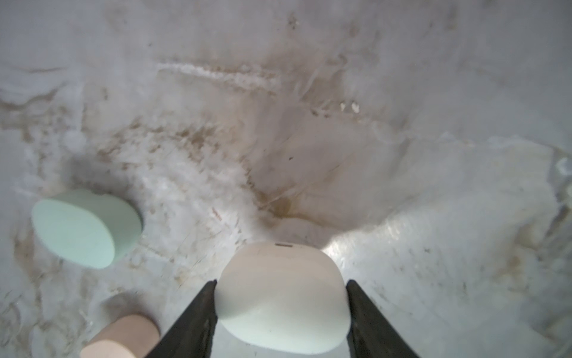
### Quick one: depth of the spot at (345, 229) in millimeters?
about 115 millimeters

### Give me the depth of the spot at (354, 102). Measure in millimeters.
about 97 millimeters

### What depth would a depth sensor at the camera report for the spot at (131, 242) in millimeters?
about 132 millimeters

